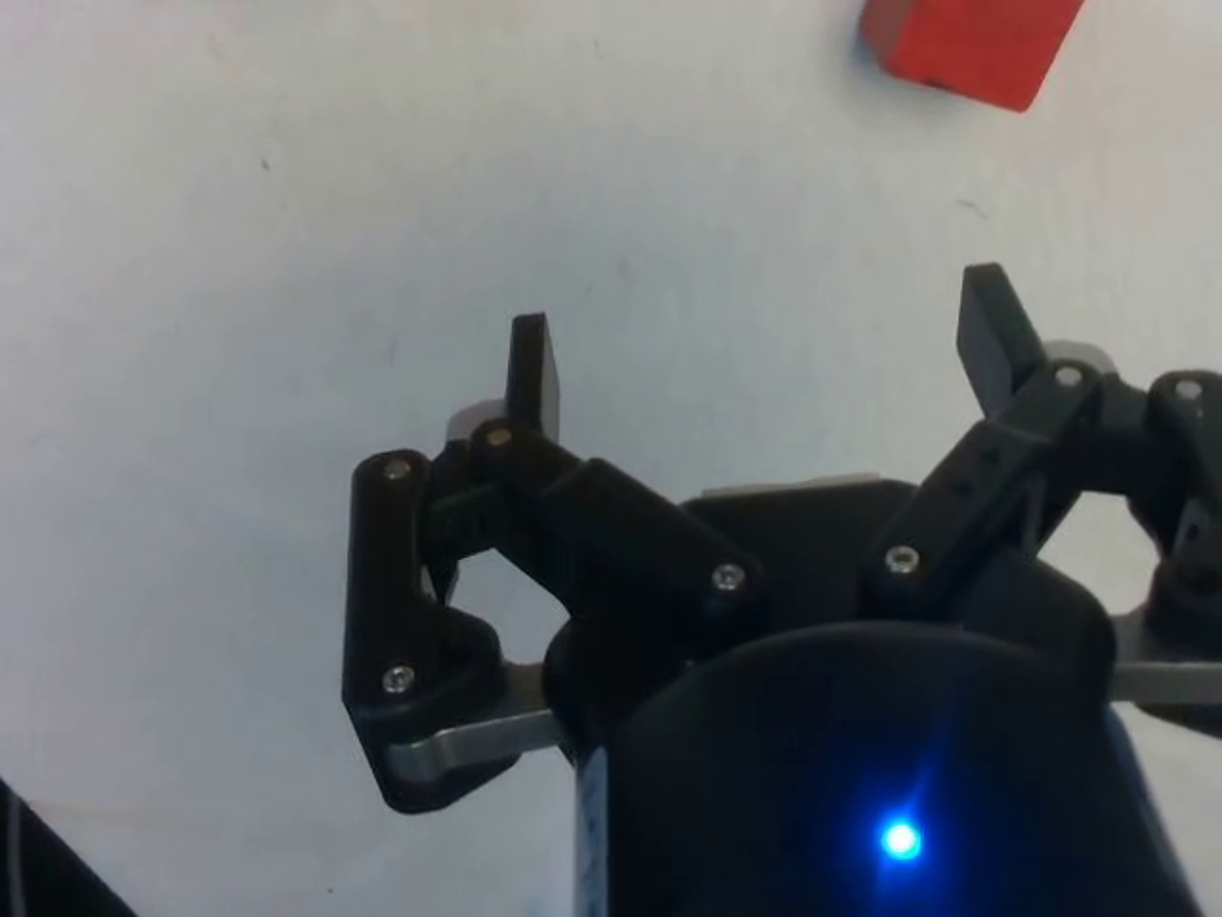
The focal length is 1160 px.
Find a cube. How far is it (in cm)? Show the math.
Position in the image: (970, 44)
Opposite edges: (873, 56), (1054, 56)
Apparent span = 1054 − 873 = 181 px
Actual span ≈ 5.3 cm
Depth = focal length × actual span ÷ apparent span = 1160 × 5.3 ÷ 181 = 34.0 cm
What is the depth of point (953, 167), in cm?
42.8
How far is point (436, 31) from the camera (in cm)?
39.3
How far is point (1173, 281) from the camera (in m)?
0.460
